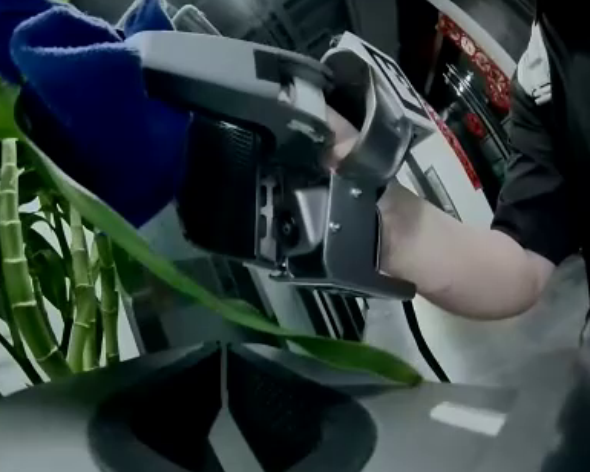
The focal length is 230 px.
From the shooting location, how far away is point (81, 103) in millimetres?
52

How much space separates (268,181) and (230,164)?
2.7 centimetres

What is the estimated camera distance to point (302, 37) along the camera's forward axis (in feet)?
6.880

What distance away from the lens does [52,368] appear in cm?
7.5

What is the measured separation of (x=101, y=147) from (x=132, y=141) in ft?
0.045

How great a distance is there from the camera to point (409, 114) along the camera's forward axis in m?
0.132

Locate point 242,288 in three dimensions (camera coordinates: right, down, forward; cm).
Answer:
(-26.4, 28.1, 117.7)

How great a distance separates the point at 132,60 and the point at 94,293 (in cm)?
18.0

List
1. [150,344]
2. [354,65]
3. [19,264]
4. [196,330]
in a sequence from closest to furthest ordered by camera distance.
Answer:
[19,264] → [354,65] → [150,344] → [196,330]

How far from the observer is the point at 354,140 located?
13.5 cm

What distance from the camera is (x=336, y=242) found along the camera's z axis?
0.117 m

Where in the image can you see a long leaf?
[134,249]

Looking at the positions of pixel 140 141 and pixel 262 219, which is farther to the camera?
pixel 262 219

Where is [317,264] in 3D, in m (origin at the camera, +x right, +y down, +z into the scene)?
(0.011, 0.014, 0.116)

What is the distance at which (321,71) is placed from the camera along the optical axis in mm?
119

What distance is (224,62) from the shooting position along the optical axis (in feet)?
0.304

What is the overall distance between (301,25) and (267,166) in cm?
275.8

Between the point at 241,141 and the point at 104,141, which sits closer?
the point at 104,141
